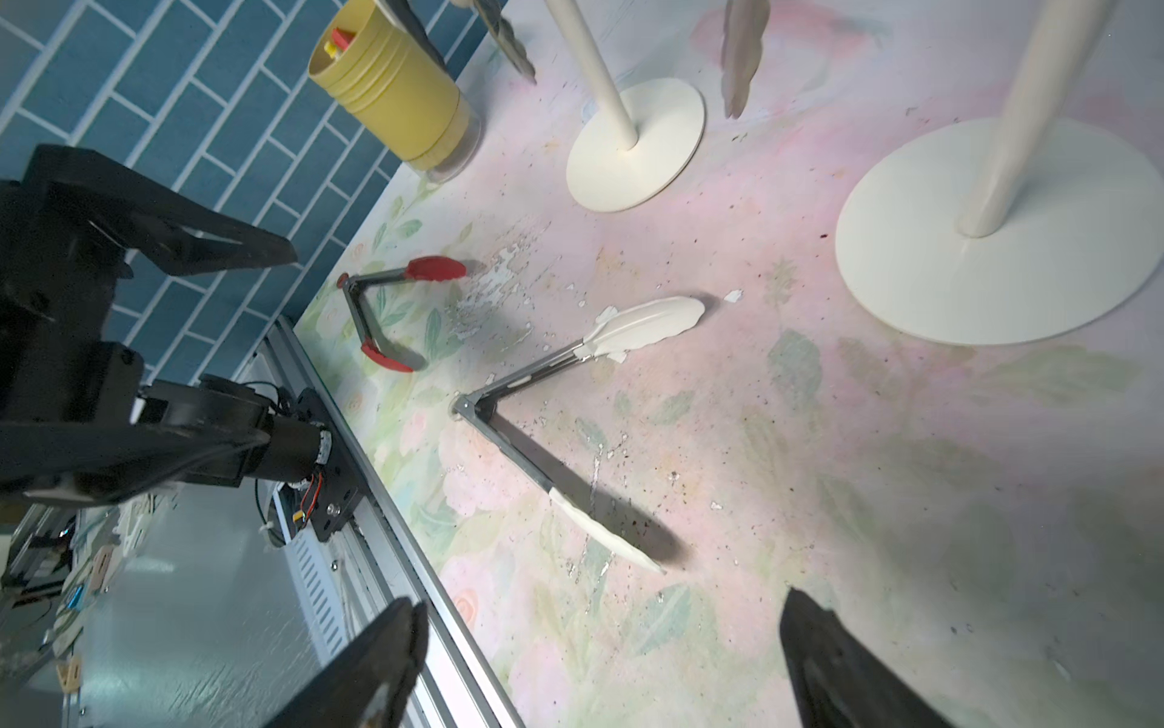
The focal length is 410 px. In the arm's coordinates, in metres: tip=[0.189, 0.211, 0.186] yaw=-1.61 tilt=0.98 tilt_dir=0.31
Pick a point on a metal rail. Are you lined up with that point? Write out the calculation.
Metal rail: at (396, 535)
Going straight down, the gripper lands at: (732, 593)
Offset right in the image ≈ -0.298 m
Offset up in the image ≈ 0.039 m
Image right, in the arm's axes = (cos(yaw), sin(yaw)) = (cos(-1.61), sin(-1.61)) = (-0.039, -0.999)
Image up, in the arm's axes = (-sin(yaw), cos(yaw)) = (0.999, -0.039)
Move = offset right * image right + offset up * image up = -0.298 * (-0.039, -0.999) + 0.039 * (0.999, -0.039) = (0.051, 0.296) m
Goal = tip + move = (0.189, 0.211) + (0.051, 0.296) = (0.240, 0.507) m
Distance to move = sqrt(0.051^2 + 0.296^2) = 0.300 m
Lined up (within 0.02 m)? 0.300 >= 0.02, so no
